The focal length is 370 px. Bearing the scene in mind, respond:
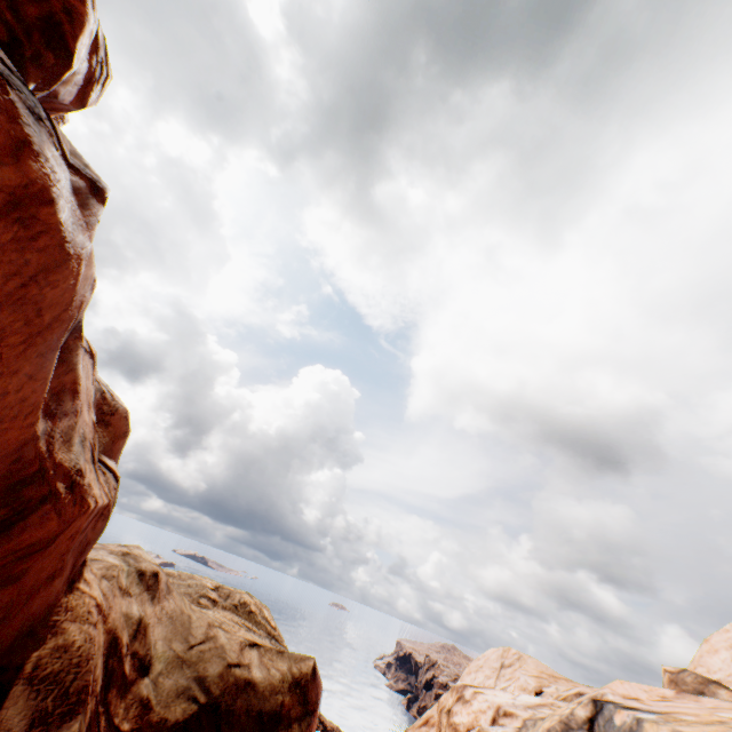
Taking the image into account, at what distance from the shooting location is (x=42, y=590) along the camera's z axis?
5.08 meters

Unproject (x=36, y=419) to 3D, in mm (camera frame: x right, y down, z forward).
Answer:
(-3888, 627, 4312)

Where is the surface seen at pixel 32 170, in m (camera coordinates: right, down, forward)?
(-2.80, -1.64, 3.08)

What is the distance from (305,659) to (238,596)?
4788 mm

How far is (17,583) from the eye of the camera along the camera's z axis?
4.54 m

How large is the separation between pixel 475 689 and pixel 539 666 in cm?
3337

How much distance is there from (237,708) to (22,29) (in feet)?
37.2

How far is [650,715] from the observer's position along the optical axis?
16.6m

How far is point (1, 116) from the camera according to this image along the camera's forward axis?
9.37ft

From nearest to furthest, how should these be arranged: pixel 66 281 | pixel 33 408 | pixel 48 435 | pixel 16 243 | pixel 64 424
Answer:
pixel 16 243 < pixel 66 281 < pixel 33 408 < pixel 48 435 < pixel 64 424

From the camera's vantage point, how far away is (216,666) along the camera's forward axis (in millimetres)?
8242

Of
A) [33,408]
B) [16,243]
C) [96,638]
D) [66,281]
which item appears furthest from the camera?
[96,638]

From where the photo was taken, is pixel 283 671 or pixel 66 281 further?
pixel 283 671

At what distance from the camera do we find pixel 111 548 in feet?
33.1

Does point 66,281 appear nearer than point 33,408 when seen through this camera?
Yes

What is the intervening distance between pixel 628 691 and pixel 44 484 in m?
28.6

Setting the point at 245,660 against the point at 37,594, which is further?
the point at 245,660

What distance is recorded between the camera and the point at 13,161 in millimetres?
2877

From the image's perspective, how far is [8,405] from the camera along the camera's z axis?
3.83 meters

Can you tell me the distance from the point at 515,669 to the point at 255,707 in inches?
2610

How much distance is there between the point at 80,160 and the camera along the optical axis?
177 inches

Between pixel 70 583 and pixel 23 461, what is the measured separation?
3.16 meters

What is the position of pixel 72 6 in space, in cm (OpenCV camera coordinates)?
(-331, -406, 413)
